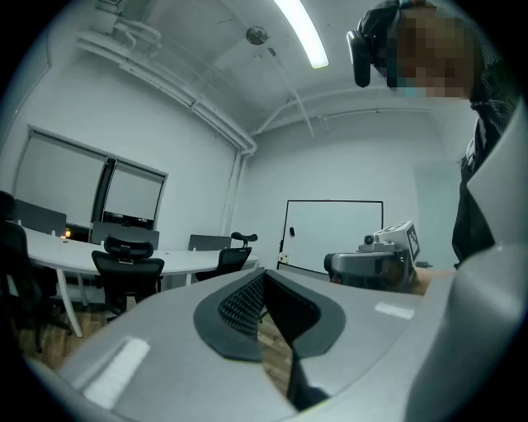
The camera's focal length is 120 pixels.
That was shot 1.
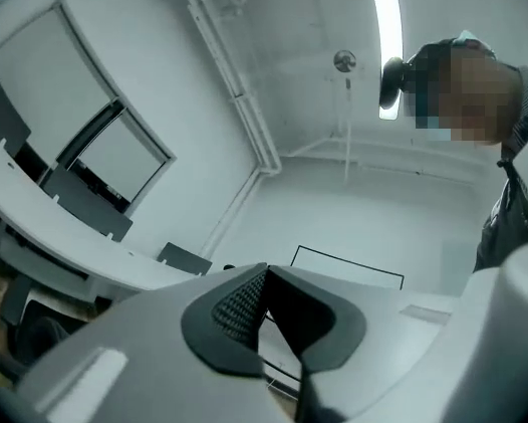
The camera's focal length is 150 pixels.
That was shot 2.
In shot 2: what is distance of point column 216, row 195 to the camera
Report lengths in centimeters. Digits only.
208
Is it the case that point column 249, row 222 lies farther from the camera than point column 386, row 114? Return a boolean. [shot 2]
True
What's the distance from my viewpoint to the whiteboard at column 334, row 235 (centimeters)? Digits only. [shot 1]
137
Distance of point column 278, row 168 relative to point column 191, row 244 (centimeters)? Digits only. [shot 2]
179
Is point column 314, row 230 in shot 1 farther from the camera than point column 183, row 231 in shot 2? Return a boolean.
False
